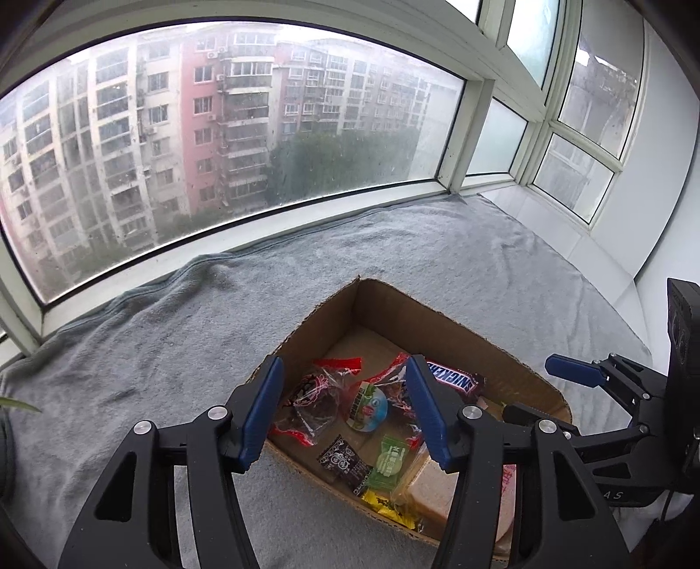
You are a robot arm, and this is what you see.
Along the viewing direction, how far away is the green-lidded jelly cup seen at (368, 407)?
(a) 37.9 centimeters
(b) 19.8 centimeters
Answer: b
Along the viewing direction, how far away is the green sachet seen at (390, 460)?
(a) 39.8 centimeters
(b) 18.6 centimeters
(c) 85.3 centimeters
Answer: b
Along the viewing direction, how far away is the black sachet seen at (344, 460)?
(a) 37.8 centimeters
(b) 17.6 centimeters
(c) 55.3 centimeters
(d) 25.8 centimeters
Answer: b
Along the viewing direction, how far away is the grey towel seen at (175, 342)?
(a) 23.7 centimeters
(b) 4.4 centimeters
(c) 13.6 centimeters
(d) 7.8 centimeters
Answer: a
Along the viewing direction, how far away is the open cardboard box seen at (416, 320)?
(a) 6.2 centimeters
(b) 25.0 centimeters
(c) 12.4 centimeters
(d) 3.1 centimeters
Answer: b
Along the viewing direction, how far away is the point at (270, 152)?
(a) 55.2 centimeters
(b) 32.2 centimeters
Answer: b
